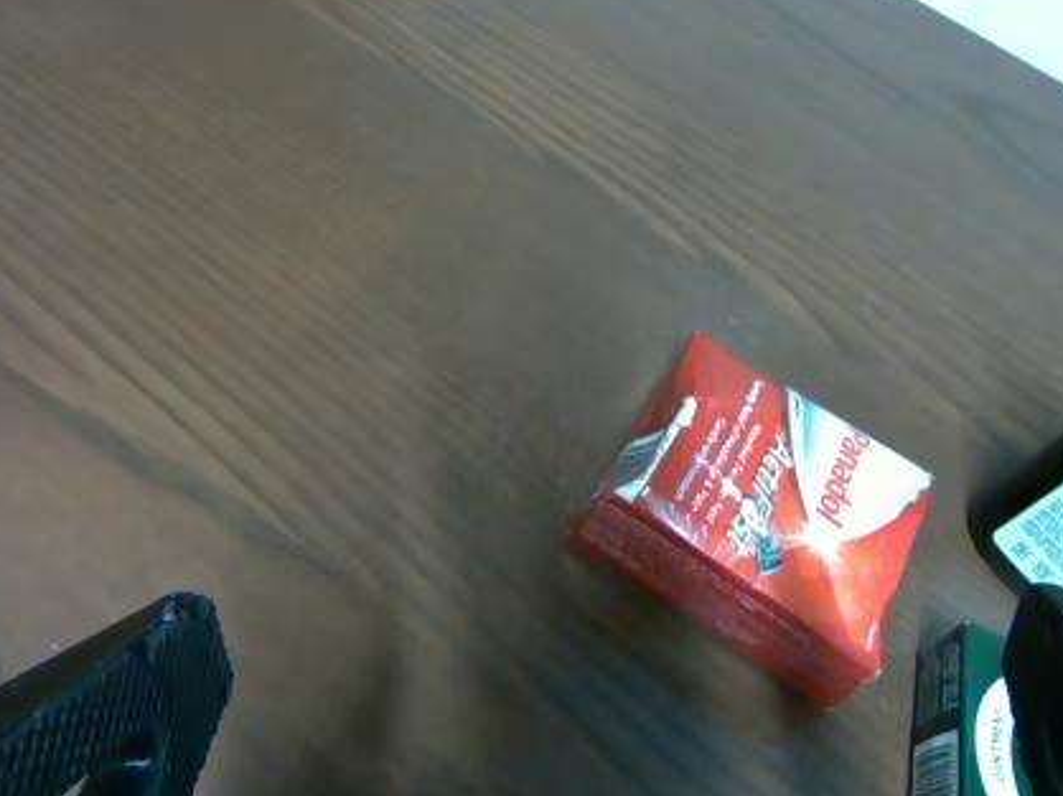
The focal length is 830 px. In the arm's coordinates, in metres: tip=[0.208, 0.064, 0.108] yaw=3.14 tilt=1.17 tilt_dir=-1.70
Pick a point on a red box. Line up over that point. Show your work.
Red box: pixel (756, 514)
Spot straight below the gripper: below the image
Error right in the image ~ 0.072 m
Error up in the image ~ 0.070 m
Image right, in the arm's axes = (cos(yaw), sin(yaw)) = (cos(3.14), sin(3.14)) = (-1.000, 0.002)
Image up, in the arm's axes = (-sin(yaw), cos(yaw)) = (-0.002, -1.000)
Move = error right * image right + error up * image up = 0.072 * (-1.000, 0.002) + 0.070 * (-0.002, -1.000) = (-0.072, -0.070) m
New position = tip + move = (0.208, 0.064) + (-0.072, -0.070) = (0.136, -0.006) m
Length of the move = sqrt((-0.072)**2 + (-0.070)**2) = 0.100 m
Already lined up (within 0.02 m)? 0.100 >= 0.02, so no
